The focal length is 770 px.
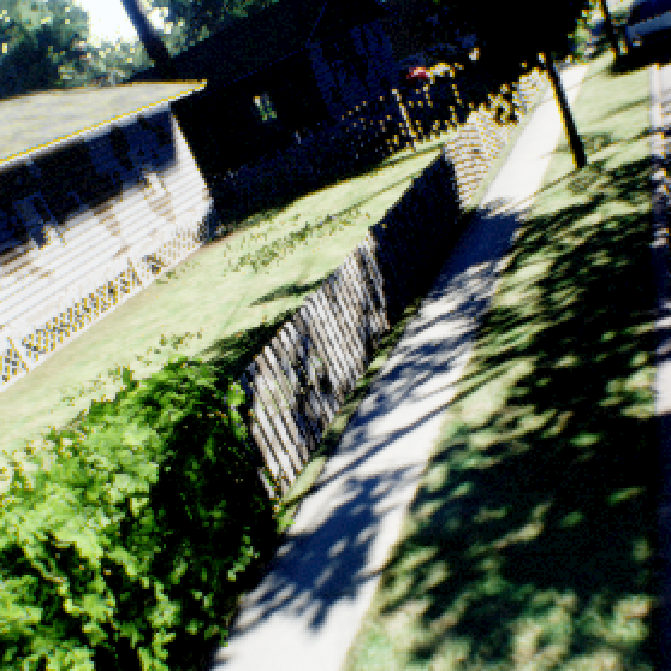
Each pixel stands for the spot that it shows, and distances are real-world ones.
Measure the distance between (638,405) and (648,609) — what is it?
2318 millimetres

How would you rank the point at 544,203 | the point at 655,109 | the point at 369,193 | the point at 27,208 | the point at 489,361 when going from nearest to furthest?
the point at 489,361
the point at 544,203
the point at 655,109
the point at 369,193
the point at 27,208

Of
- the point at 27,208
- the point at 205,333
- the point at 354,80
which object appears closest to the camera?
the point at 205,333

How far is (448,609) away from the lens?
5105mm

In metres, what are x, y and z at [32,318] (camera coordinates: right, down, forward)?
(-7.17, -0.38, 17.95)

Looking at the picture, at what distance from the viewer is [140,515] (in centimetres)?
560

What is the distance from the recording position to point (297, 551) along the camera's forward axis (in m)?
6.44

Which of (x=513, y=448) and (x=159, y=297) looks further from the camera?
(x=159, y=297)

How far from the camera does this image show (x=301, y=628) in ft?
18.1

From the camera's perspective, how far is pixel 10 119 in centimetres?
2144

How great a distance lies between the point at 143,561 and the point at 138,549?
5.2 inches

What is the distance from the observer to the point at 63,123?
20031 millimetres

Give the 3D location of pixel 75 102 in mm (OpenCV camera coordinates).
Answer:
(-7918, -7076, 23284)

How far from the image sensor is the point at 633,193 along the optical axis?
1164 centimetres

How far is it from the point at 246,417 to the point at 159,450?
60.3 inches

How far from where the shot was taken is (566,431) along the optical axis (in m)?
6.50

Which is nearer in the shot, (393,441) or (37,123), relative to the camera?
(393,441)

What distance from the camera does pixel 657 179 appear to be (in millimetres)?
11816

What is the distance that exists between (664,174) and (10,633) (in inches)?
444

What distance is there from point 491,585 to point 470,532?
0.64m

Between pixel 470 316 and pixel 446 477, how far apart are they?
3.58 m

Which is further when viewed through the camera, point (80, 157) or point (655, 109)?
point (80, 157)

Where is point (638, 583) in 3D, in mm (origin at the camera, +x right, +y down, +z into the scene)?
(1826, 1501, 4686)
